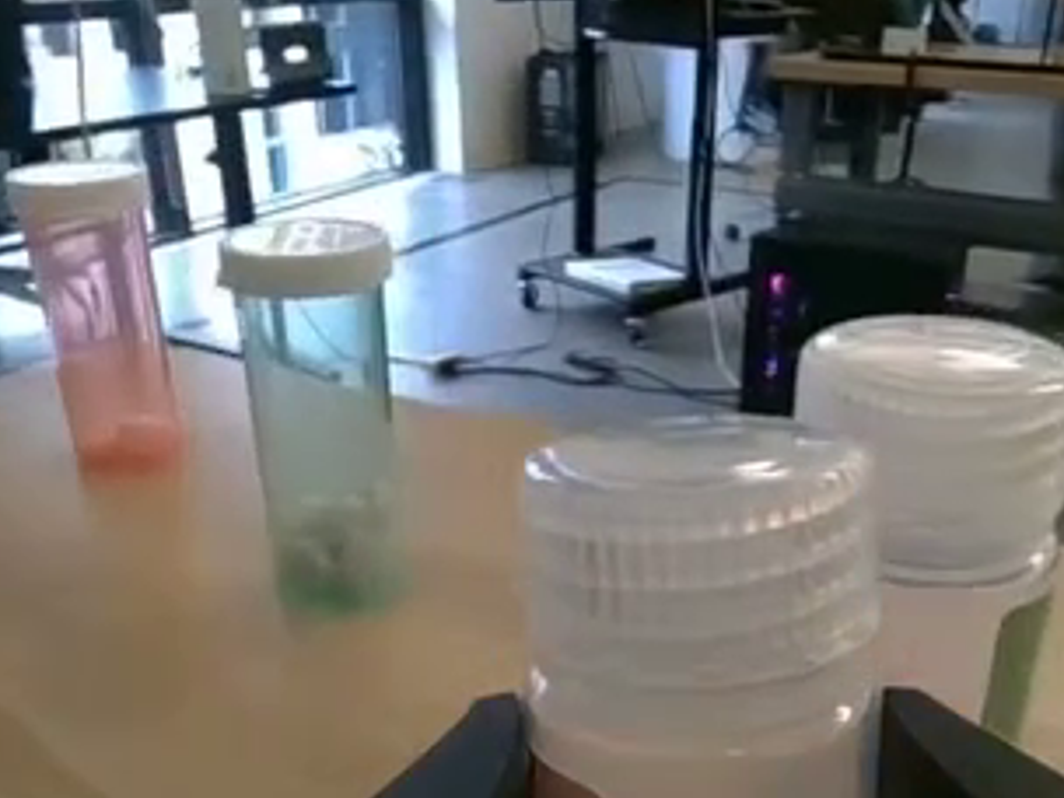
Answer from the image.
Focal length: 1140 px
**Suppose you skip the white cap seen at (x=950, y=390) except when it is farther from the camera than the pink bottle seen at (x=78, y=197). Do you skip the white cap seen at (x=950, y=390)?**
Yes.

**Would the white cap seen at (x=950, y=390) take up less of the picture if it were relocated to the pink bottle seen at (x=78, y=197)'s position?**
Yes.

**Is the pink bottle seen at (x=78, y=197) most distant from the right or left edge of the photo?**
Right.

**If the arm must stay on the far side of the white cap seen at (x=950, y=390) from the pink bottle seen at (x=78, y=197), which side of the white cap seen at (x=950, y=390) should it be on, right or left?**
Right.

